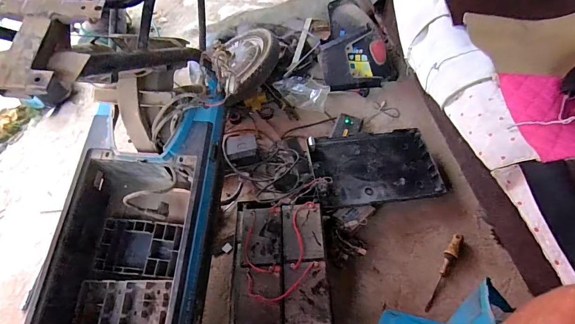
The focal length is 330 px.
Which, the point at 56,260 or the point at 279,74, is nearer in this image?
the point at 56,260

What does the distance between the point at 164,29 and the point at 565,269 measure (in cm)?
170.6

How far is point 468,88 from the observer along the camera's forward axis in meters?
0.76

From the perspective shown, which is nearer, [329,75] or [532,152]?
[532,152]

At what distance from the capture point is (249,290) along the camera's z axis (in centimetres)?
71.9

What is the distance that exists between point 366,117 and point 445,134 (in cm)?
27.8

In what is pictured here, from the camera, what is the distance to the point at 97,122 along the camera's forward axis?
0.73 meters

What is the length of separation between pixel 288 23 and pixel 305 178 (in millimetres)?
861

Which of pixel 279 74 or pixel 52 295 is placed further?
pixel 279 74

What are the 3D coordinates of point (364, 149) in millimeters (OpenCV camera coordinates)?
(223, -36, 968)

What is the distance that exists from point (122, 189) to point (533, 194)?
2.872 feet

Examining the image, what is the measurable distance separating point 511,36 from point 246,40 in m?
0.81

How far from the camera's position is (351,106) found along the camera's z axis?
47.21 inches

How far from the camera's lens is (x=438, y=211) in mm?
902

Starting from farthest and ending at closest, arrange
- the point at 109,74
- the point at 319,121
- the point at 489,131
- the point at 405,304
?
the point at 319,121 > the point at 405,304 > the point at 489,131 > the point at 109,74

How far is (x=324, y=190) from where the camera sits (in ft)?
2.82

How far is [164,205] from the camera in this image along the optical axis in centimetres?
78.4

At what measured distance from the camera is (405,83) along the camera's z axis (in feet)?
3.92

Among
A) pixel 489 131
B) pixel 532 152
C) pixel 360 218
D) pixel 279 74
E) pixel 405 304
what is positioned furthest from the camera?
pixel 279 74

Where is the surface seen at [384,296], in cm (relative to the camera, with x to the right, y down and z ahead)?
(22.9, 31.8, 78.9)

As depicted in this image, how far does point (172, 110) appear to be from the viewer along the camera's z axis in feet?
2.18

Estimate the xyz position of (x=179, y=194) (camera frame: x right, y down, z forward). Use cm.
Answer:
(-27.2, 8.3, 84.3)

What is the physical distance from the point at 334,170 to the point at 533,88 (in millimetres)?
485
